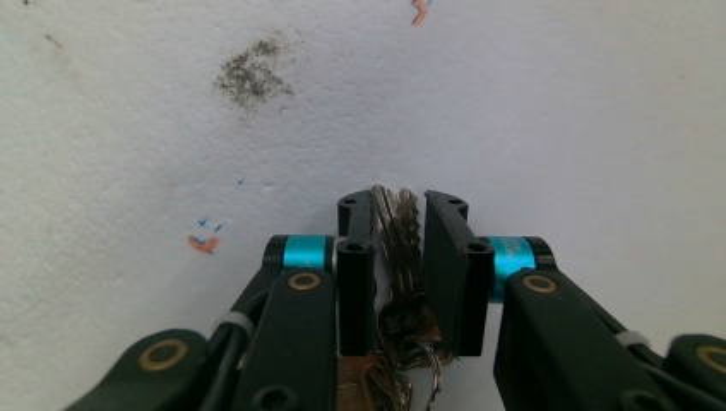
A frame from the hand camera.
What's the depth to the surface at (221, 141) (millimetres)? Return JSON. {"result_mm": 115}
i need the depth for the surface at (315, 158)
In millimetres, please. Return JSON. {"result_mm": 114}
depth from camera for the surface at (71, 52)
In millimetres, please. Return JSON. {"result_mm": 116}
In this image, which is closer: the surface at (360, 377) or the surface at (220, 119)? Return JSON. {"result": "surface at (360, 377)"}
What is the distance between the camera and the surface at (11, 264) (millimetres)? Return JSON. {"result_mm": 112}
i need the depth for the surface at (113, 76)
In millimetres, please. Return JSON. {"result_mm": 116}
